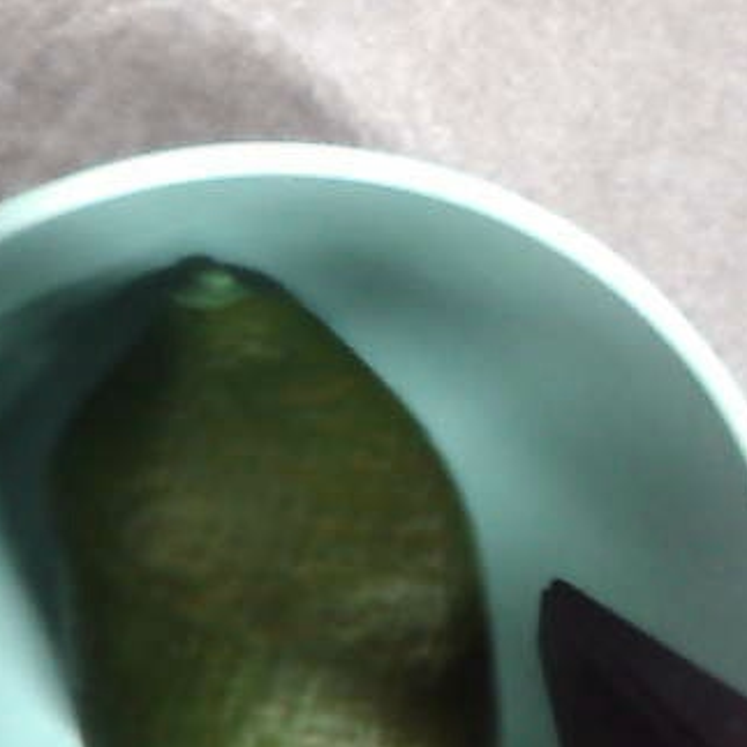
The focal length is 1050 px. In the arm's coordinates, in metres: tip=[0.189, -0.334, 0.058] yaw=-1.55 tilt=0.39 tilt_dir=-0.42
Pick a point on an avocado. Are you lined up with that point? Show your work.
Avocado: at (278, 597)
Going straight down, the gripper lands at: (268, 616)
Offset right in the image ~ -0.002 m
Offset up in the image ~ 0.006 m
Image right, in the arm's axes = (cos(yaw), sin(yaw)) = (cos(-1.55), sin(-1.55)) = (0.021, -1.000)
Image up, in the arm's axes = (-sin(yaw), cos(yaw)) = (1.000, 0.021)
Move = offset right * image right + offset up * image up = -0.002 * (0.021, -1.000) + 0.006 * (1.000, 0.021) = (0.006, 0.002) m
Target = tip + move = (0.189, -0.334) + (0.006, 0.002) = (0.195, -0.332) m
Distance to move = sqrt(0.006**2 + 0.002**2) = 0.006 m
Lined up (within 0.02 m)? 0.006 < 0.02, so yes
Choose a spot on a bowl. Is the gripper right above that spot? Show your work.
Bowl: at (590, 435)
Going straight down, the gripper lands at: (268, 616)
Offset right in the image ~ 0.041 m
Offset up in the image ~ 0.020 m
Image right, in the arm's axes = (cos(yaw), sin(yaw)) = (cos(-1.55), sin(-1.55)) = (0.021, -1.000)
Image up, in the arm's axes = (-sin(yaw), cos(yaw)) = (1.000, 0.021)
Move = offset right * image right + offset up * image up = 0.041 * (0.021, -1.000) + 0.020 * (1.000, 0.021) = (0.021, -0.041) m
Target = tip + move = (0.189, -0.334) + (0.021, -0.041) = (0.210, -0.375) m
Distance to move = sqrt(0.021**2 + (-0.041)**2) = 0.046 m
Lined up (within 0.02 m)? 0.046 >= 0.02, so no
